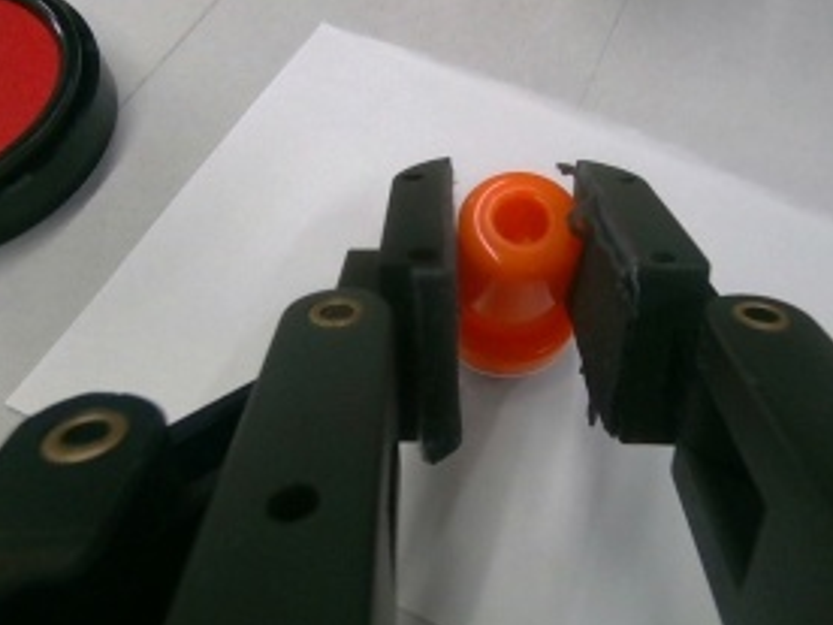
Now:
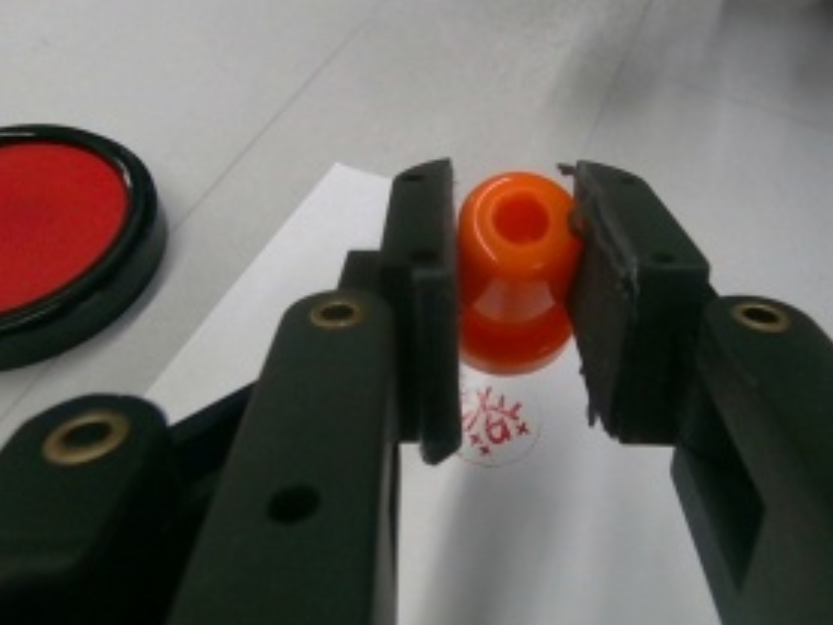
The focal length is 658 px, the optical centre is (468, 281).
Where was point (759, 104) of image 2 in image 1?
out of view
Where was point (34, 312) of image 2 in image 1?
out of view
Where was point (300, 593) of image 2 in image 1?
on the gripper
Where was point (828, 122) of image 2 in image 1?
out of view
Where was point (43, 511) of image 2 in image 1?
on the gripper
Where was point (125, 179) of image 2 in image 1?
[58, 35]
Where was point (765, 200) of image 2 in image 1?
[831, 77]
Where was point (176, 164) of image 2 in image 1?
[126, 21]
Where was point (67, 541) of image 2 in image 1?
on the gripper
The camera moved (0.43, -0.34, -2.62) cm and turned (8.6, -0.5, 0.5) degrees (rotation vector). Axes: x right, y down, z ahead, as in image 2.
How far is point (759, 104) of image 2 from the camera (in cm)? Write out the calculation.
In image 1: out of view, so can't triangulate
Depth by eye ≈ 22.6 cm
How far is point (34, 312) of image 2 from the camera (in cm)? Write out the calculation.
In image 1: out of view, so can't triangulate
Depth by eye ≈ 14.0 cm
